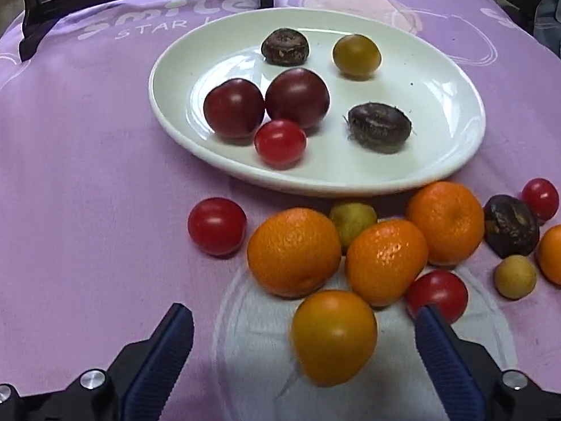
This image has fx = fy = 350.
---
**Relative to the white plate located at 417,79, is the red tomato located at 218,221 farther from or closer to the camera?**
closer

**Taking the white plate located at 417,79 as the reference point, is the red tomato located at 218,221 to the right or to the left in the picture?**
left

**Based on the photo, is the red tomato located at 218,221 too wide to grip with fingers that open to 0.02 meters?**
yes

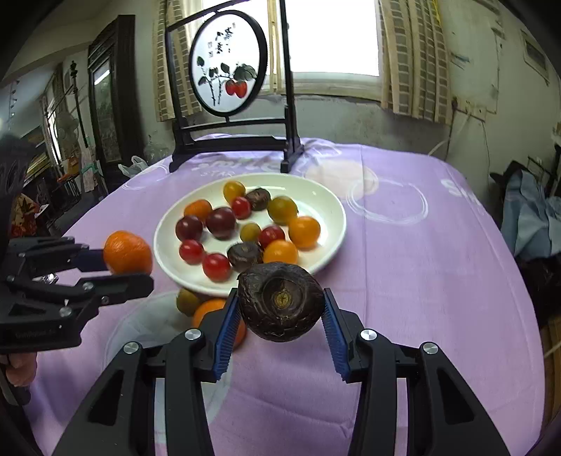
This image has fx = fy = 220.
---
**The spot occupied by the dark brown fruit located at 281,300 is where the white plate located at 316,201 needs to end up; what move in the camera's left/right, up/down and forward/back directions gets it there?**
left by 0.053 meters, then down by 0.087 meters, then back by 0.219 meters

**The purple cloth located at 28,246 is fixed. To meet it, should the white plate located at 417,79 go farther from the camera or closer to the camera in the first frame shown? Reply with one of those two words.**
closer

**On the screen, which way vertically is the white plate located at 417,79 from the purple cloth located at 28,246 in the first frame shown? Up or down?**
up

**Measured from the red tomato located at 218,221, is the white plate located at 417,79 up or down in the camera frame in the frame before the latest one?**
up

